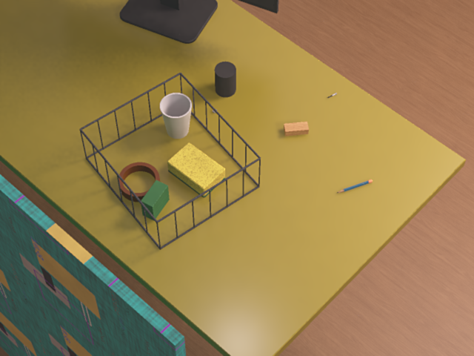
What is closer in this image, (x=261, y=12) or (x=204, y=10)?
(x=204, y=10)

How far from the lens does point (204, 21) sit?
8.238 feet

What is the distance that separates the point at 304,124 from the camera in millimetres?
2314

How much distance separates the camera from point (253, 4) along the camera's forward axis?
7.785 ft

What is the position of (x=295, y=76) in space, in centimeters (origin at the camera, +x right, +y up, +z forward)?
(14.4, 25.3, 242.2)

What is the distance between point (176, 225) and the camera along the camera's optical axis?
210.8 cm

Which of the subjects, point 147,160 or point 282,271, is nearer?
point 282,271

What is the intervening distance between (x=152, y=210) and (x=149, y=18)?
1.994 ft

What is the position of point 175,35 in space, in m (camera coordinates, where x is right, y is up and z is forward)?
(-0.156, 0.363, 2.485)

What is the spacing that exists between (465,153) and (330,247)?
3.762ft

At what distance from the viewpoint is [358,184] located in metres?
2.232

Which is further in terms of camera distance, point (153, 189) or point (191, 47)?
point (191, 47)

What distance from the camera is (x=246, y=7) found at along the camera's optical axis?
137.70 inches

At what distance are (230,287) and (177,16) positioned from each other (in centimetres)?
79.4

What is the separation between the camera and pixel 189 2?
2.549 metres

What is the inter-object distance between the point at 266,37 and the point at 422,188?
58.0cm

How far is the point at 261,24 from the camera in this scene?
2.519m
